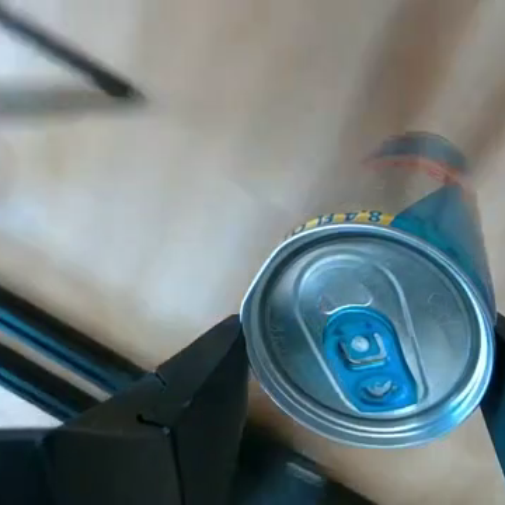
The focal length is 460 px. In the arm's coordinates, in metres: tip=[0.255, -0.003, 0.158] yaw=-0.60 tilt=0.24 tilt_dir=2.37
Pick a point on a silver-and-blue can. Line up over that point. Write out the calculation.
Silver-and-blue can: at (369, 310)
Going straight down, the gripper lands at: (360, 336)
Gap right in the picture ≈ 0.004 m
Gap up in the picture ≈ 0.012 m
Picture right, in the arm's axes = (cos(yaw), sin(yaw)) = (cos(-0.60), sin(-0.60)) = (0.825, -0.565)
Picture up, in the arm's axes = (-sin(yaw), cos(yaw)) = (0.565, 0.825)
Move = gap right × picture right + gap up × picture up = 0.004 × (0.825, -0.565) + 0.012 × (0.565, 0.825) = (0.010, 0.008) m
Goal = tip + move = (0.255, -0.003) + (0.010, 0.008) = (0.265, 0.005) m
Length of the move = √(0.010² + 0.008²) = 0.013 m
Already lined up (within 0.02 m)? 0.013 < 0.02, so yes
